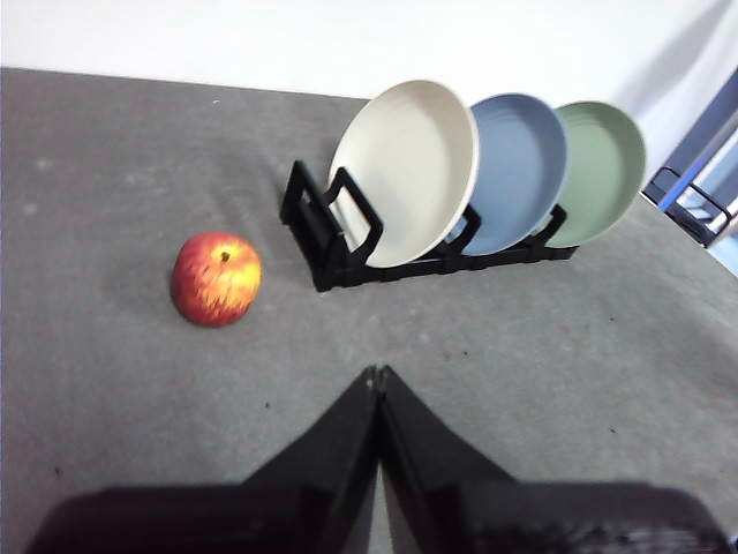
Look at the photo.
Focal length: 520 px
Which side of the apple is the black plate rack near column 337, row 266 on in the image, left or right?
right

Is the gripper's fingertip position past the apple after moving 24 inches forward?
yes

